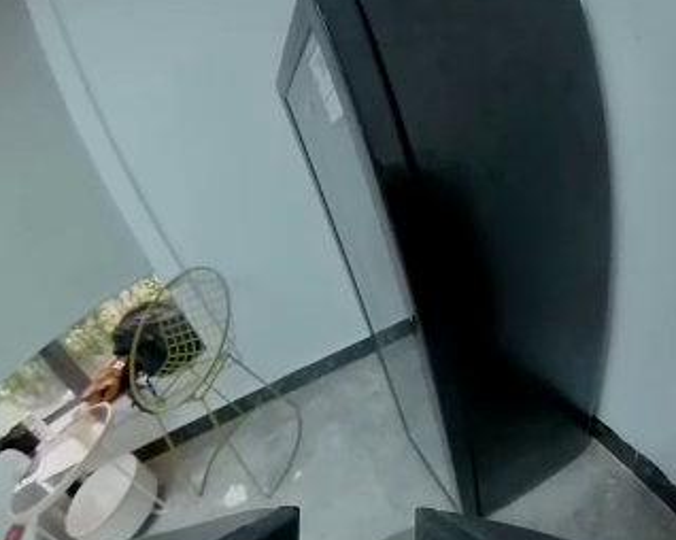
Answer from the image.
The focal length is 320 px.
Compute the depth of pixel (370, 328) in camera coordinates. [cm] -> 79.0 cm, roughly.
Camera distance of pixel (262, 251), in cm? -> Somewhere near 131.6 cm.
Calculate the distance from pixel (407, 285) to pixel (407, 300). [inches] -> 1.4 in or so.
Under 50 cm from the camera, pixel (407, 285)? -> Yes
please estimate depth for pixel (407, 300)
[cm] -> I'd say 43.2 cm.
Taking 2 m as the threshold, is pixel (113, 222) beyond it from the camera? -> No
